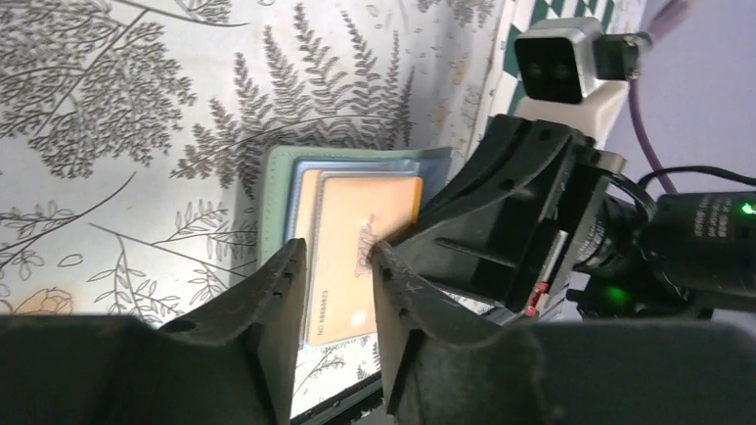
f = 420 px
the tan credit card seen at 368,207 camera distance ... 201 mm
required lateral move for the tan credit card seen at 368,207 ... Right
